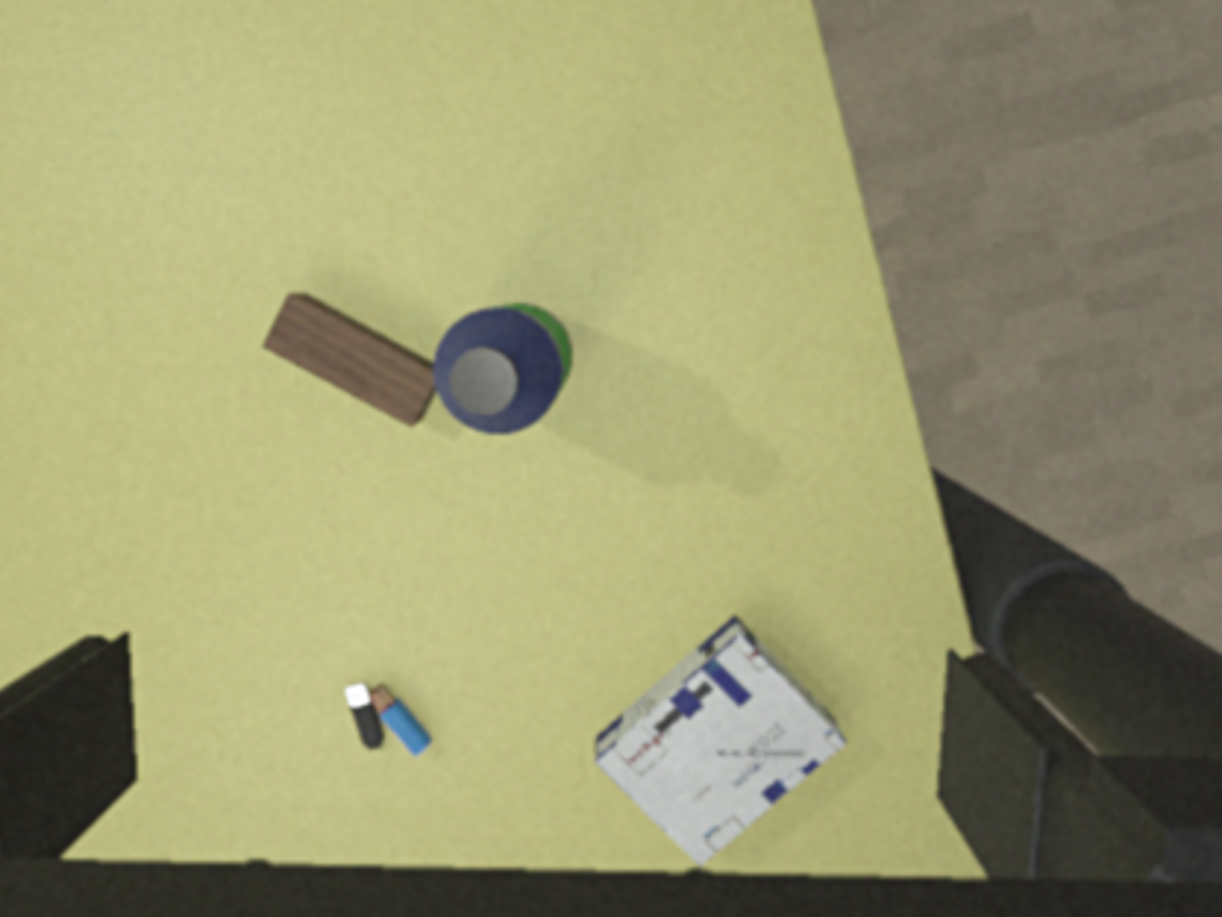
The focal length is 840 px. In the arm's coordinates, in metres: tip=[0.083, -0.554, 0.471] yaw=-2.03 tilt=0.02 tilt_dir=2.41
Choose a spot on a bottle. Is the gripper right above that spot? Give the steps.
Bottle: at (503, 368)
Going straight down, the gripper lands at: (605, 379)
Offset right in the image ≈ -0.042 m
Offset up in the image ≈ 0.020 m
Image right, in the arm's axes = (cos(yaw), sin(yaw)) = (cos(-2.03), sin(-2.03)) = (-0.443, -0.896)
Image up, in the arm's axes = (-sin(yaw), cos(yaw)) = (0.896, -0.443)
Move = offset right · image right + offset up · image up = -0.042 · (-0.443, -0.896) + 0.020 · (0.896, -0.443) = (0.037, 0.029) m
Goal = tip + move = (0.083, -0.554) + (0.037, 0.029) = (0.120, -0.525) m
Length of the move = √(0.037² + 0.029²) = 0.047 m
Lined up (within 0.02 m)? 0.047 ≥ 0.02, so no
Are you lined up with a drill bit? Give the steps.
Drill bit: at (765, 753)
Going straight down, the gripper lands at: (605, 379)
Offset right in the image ≈ 0.103 m
Offset up in the image ≈ -0.225 m
Image right, in the arm's axes = (cos(yaw), sin(yaw)) = (cos(-2.03), sin(-2.03)) = (-0.443, -0.896)
Image up, in the arm's axes = (-sin(yaw), cos(yaw)) = (0.896, -0.443)
Move = offset right · image right + offset up · image up = 0.103 · (-0.443, -0.896) + (-0.225) · (0.896, -0.443) = (-0.247, 0.007) m
Goal = tip + move = (0.083, -0.554) + (-0.247, 0.007) = (-0.164, -0.547) m
Length of the move = √((-0.247)² + 0.007²) = 0.247 m
Lined up (within 0.02 m)? 0.247 ≥ 0.02, so no
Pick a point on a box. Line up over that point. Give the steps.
Box: at (709, 721)
Going straight down, the gripper lands at: (605, 379)
Offset right in the image ≈ 0.068 m
Offset up in the image ≈ -0.206 m
Image right, in the arm's axes = (cos(yaw), sin(yaw)) = (cos(-2.03), sin(-2.03)) = (-0.443, -0.896)
Image up, in the arm's axes = (-sin(yaw), cos(yaw)) = (0.896, -0.443)
Move = offset right · image right + offset up · image up = 0.068 · (-0.443, -0.896) + (-0.206) · (0.896, -0.443) = (-0.215, 0.030) m
Goal = tip + move = (0.083, -0.554) + (-0.215, 0.030) = (-0.132, -0.524) m
Length of the move = √((-0.215)² + 0.030²) = 0.217 m
Lined up already (within 0.02 m)? 0.217 ≥ 0.02, so no
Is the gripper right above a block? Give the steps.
Block: at (353, 357)
Going straight down, the gripper lands at: (605, 379)
Offset right in the image ≈ -0.145 m
Offset up in the image ≈ 0.014 m
Image right, in the arm's axes = (cos(yaw), sin(yaw)) = (cos(-2.03), sin(-2.03)) = (-0.443, -0.896)
Image up, in the arm's axes = (-sin(yaw), cos(yaw)) = (0.896, -0.443)
Move = offset right · image right + offset up · image up = -0.145 · (-0.443, -0.896) + 0.014 · (0.896, -0.443) = (0.077, 0.124) m
Goal = tip + move = (0.083, -0.554) + (0.077, 0.124) = (0.160, -0.430) m
Length of the move = √(0.077² + 0.124²) = 0.146 m
Lined up (within 0.02 m)? 0.146 ≥ 0.02, so no
